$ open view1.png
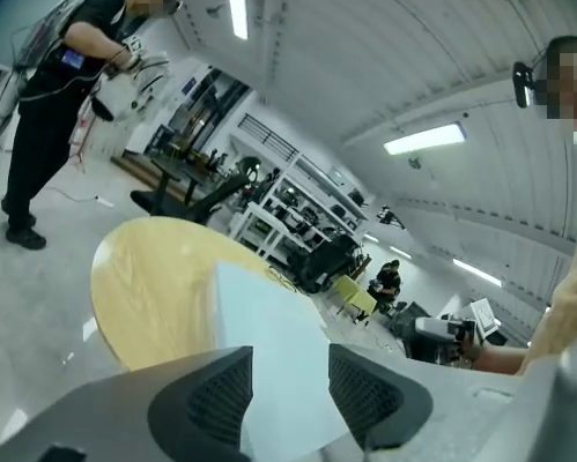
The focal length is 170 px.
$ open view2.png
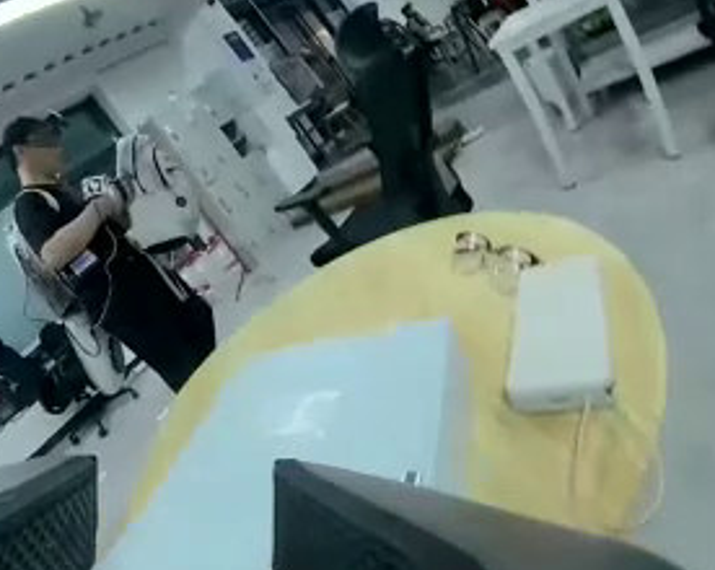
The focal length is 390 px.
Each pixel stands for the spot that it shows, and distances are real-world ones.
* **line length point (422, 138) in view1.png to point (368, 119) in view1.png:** 1.13m
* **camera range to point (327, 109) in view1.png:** 2.84m
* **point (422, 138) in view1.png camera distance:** 1.57m
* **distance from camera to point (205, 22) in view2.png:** 4.11m
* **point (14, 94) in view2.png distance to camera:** 2.34m
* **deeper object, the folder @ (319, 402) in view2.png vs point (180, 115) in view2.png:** Point (180, 115) in view2.png
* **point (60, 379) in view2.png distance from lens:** 2.27m
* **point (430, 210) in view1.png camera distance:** 2.88m
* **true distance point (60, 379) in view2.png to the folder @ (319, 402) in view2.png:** 2.92m
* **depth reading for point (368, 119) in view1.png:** 2.43m
